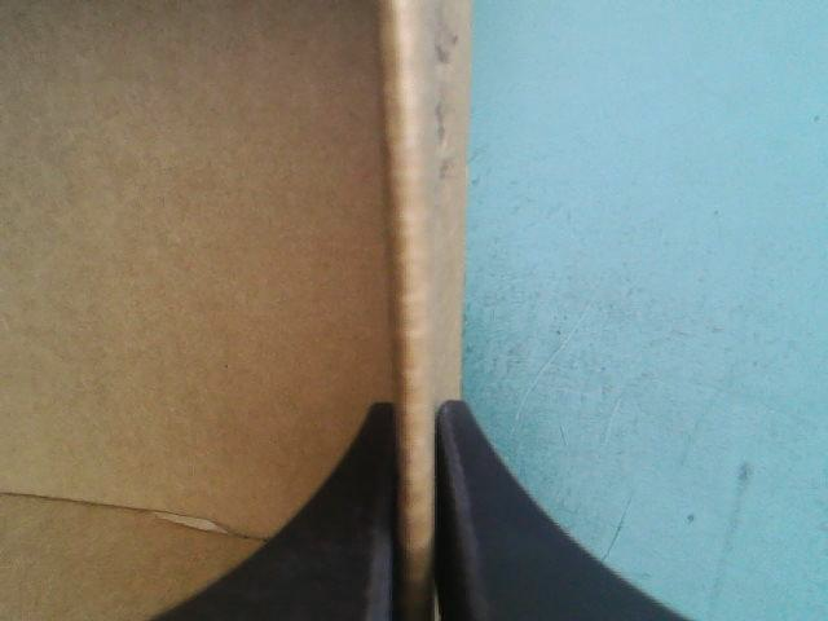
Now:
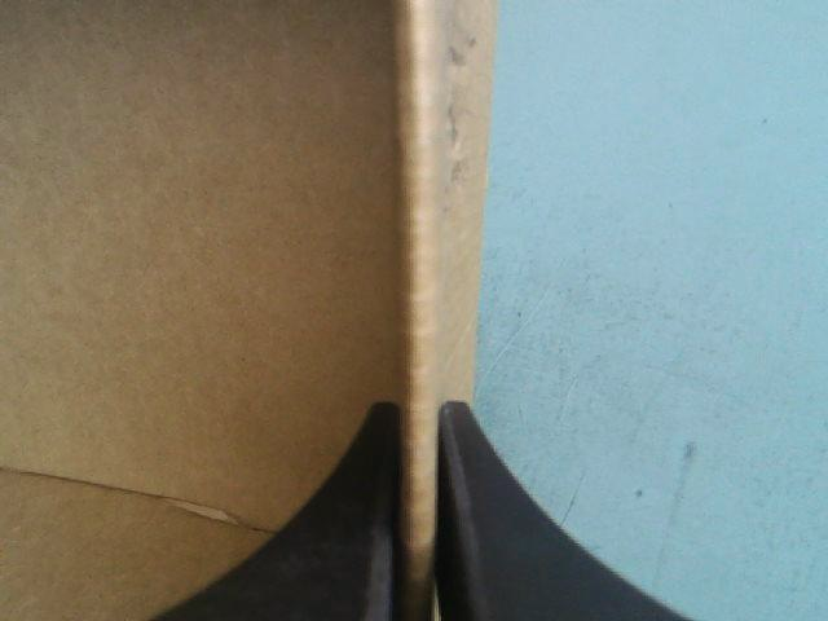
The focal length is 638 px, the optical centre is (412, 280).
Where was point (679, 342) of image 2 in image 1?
[731, 357]
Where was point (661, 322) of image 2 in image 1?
[710, 337]
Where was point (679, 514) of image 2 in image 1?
[735, 539]
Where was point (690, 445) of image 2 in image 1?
[745, 466]
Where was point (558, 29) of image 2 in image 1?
[590, 36]
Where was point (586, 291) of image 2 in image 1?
[628, 306]
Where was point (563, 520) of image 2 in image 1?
[610, 546]
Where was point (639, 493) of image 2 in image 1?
[691, 518]
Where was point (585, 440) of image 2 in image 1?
[631, 462]
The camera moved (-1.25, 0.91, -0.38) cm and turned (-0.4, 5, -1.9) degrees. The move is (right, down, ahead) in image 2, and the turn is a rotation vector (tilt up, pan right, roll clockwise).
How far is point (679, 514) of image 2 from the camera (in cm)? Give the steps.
Same point in image 1: (735, 539)
Lens distortion: small
With the camera's turn undone = (735, 539) rotated by (0.4, -5, 1.9) degrees = (659, 533)
Parallax in x = 659 - 679 = -20 px
Pixels from centre = 659 - 412 = 247 px
Depth = (focal length * move right - pixels from centre * move ahead) / parallax = (638 * (-1.25) - 247 * (-0.38)) / (-20) = (-797.5 - (-93.86)) / (-20) = -703.64 / (-20) = 35.2 cm
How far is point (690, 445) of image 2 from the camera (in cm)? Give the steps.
Same point in image 1: (745, 466)
Lens distortion: small
With the camera's turn undone = (745, 466) rotated by (0.4, -5, 1.9) degrees = (671, 463)
Parallax in x = 671 - 690 = -19 px
Pixels from centre = 671 - 412 = 259 px
Depth = (focal length * move right - pixels from centre * move ahead) / parallax = (638 * (-1.25) - 259 * (-0.38)) / (-19) = (-797.5 - (-98.42)) / (-19) = -699.08 / (-19) = 36.8 cm
